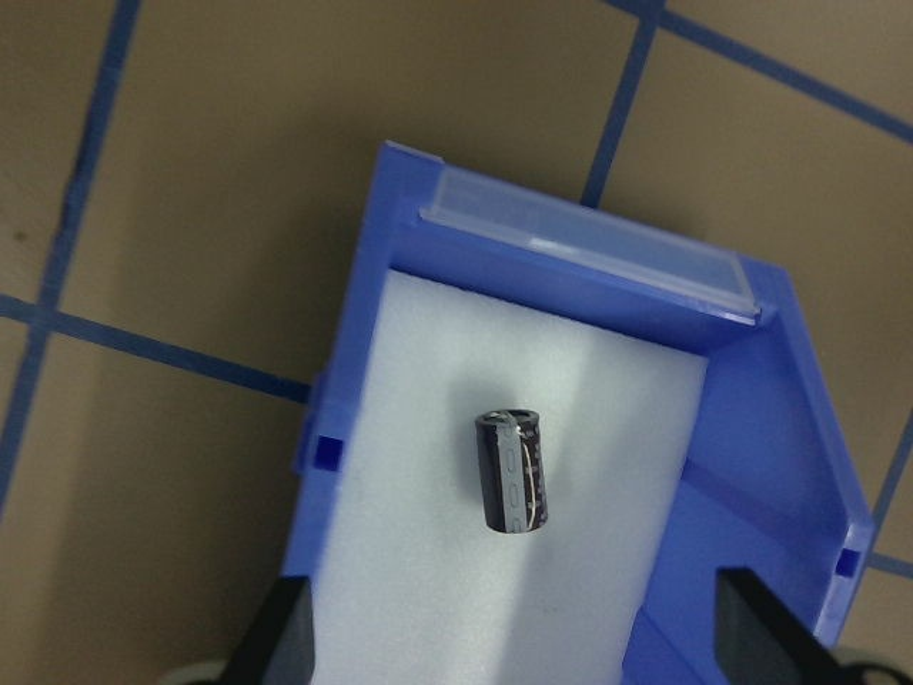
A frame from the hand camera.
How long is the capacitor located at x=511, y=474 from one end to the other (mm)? 56 mm
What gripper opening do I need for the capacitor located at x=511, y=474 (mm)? 28 mm
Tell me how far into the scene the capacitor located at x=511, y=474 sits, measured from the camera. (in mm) 300 mm
